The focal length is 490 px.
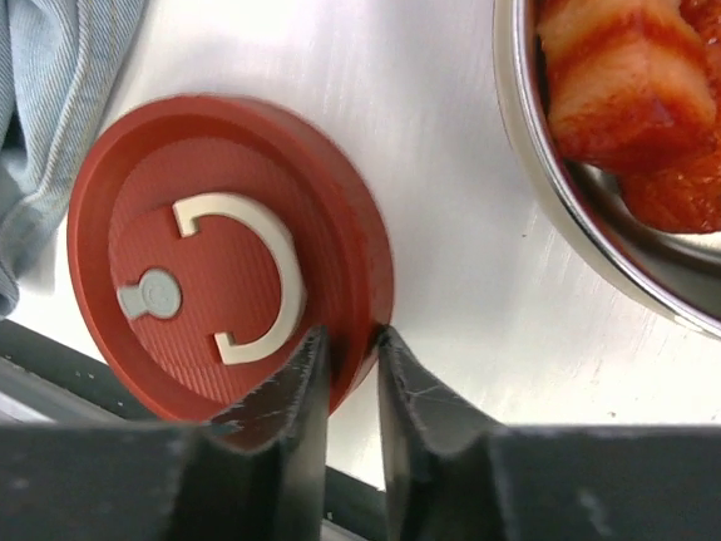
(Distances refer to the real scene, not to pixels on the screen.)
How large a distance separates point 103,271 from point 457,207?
12.5 cm

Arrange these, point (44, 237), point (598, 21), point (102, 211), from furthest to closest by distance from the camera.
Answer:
point (44, 237) > point (102, 211) > point (598, 21)

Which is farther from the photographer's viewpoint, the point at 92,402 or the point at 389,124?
the point at 92,402

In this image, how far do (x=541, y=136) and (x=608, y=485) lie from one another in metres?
0.057

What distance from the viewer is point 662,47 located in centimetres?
7.3

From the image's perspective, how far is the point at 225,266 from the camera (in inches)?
5.91

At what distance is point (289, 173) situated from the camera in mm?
138

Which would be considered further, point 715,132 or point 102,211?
point 102,211

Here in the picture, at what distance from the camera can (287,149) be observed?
130 millimetres

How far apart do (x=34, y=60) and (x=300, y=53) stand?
0.081 meters

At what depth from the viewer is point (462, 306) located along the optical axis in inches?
5.65

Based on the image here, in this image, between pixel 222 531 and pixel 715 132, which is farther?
pixel 715 132

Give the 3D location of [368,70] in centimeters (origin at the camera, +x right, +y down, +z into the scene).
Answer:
(0.2, -5.6, 13.7)

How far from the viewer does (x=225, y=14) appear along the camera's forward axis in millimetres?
147

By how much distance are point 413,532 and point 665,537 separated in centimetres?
4.1

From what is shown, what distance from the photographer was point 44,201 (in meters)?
0.177

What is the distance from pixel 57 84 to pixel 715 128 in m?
0.170

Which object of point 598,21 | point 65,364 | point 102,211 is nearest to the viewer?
point 598,21

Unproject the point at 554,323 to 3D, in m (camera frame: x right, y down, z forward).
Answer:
(0.054, 0.015, 0.135)

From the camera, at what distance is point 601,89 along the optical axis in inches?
2.99

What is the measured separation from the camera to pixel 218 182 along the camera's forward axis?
0.148m

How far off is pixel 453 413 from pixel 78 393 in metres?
0.225

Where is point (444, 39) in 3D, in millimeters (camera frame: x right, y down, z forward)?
(22, -60, 128)
